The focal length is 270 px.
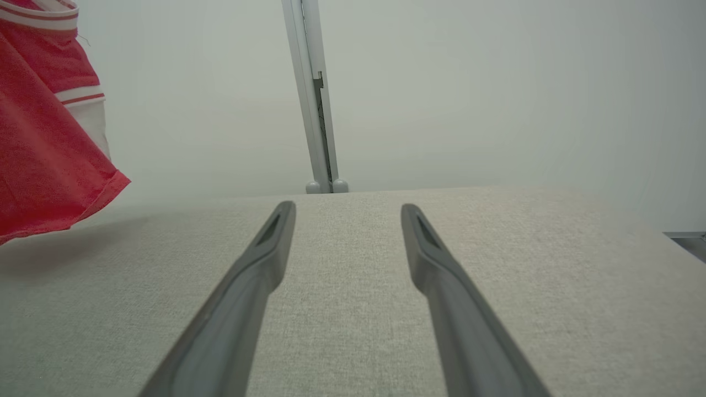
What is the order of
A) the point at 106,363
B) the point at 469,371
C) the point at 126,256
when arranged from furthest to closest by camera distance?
the point at 126,256 → the point at 106,363 → the point at 469,371

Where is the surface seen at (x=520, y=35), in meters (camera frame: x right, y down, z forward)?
(0.320, -0.302, 0.496)

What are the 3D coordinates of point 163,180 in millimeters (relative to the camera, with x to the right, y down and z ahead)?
(-519, -41, 737)

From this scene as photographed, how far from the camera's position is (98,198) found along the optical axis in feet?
0.922

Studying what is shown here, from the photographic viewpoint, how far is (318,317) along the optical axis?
20.6 cm

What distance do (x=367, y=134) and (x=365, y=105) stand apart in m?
0.065

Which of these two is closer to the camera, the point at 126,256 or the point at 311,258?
the point at 311,258

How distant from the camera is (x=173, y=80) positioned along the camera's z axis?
595 millimetres

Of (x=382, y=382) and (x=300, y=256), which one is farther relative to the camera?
(x=300, y=256)

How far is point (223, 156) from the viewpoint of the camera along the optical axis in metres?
0.682

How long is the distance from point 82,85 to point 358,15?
0.444 m

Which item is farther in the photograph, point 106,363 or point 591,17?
point 591,17

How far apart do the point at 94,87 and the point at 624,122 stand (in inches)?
35.80

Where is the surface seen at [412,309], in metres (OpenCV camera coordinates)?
(0.047, 0.088, 0.207)

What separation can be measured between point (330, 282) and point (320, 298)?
18 millimetres

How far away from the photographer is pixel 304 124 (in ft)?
2.047

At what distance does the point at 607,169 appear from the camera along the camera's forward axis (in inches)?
23.84

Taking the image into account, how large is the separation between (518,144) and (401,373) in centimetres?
60.0

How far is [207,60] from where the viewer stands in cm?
56.8

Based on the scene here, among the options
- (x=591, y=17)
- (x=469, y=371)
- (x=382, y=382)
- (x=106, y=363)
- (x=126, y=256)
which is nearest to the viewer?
(x=469, y=371)

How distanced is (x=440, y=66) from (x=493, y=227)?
15.22 inches

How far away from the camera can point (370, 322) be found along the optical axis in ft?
0.655

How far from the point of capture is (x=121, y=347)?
196mm
